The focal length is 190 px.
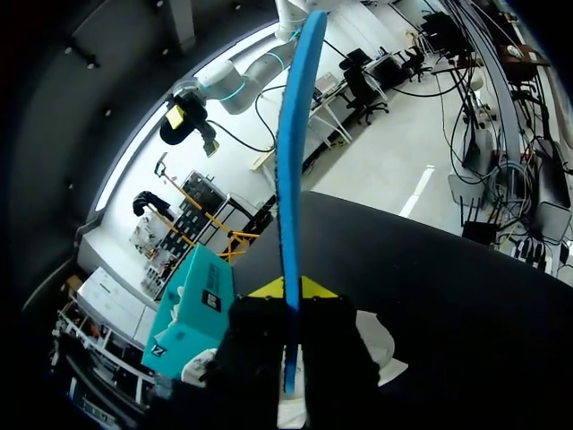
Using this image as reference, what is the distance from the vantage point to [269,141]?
118.08 inches

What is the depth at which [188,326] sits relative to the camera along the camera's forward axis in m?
0.272

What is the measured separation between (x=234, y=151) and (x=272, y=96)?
1192mm

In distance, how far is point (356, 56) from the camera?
2.654m

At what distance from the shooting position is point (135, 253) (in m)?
2.512

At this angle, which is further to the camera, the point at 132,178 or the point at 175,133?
the point at 132,178

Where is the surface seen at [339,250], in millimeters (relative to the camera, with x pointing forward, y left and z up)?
(345, -93, -75)

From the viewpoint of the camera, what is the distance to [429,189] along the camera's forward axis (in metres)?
1.106

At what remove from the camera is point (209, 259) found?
0.589m

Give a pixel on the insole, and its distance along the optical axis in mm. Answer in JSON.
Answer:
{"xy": [291, 179], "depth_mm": 69}

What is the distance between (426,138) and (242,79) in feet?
6.092

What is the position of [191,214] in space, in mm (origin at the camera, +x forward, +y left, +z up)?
(2522, 1470, -52)

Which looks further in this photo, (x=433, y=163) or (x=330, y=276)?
(x=433, y=163)

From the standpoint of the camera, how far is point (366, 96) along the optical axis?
2602mm

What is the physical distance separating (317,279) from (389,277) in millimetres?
141

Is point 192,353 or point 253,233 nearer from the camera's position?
point 192,353

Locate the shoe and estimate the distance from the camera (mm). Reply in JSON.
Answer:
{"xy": [380, 345], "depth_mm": 120}

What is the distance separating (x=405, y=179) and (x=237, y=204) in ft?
7.688

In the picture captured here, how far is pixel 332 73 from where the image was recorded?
120.32 inches
